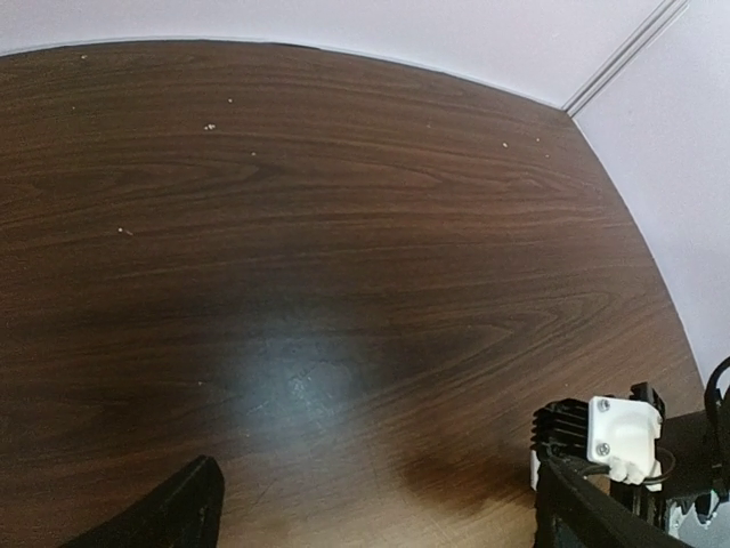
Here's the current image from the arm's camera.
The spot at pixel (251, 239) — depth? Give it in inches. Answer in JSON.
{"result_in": 12.0}
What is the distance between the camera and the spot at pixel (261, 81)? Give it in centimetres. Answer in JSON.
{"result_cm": 39.3}
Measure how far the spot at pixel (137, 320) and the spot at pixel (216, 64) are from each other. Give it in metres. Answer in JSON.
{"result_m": 0.320}
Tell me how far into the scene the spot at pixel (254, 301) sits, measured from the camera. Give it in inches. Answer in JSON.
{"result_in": 11.1}
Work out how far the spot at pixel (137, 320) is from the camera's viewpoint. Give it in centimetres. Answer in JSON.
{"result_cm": 23.9}
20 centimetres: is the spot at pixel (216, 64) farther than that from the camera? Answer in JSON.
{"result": true}
